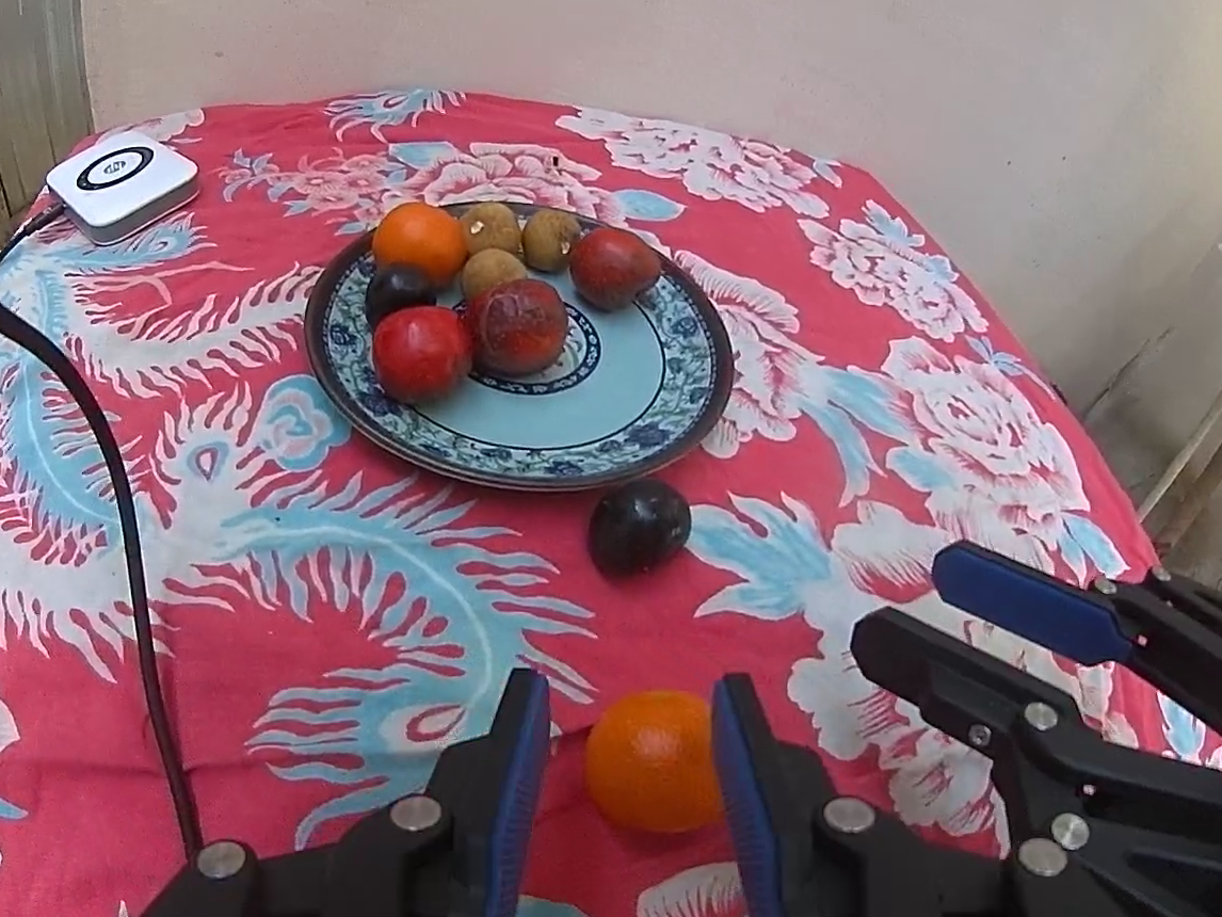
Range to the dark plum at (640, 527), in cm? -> About 17.1 centimeters.
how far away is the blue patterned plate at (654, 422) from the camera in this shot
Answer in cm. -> About 21.3 centimeters.
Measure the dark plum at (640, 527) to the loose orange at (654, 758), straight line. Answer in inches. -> About 2.5 inches.
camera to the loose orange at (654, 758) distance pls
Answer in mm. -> About 129 millimeters.
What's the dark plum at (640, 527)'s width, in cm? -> About 2.9 centimeters.
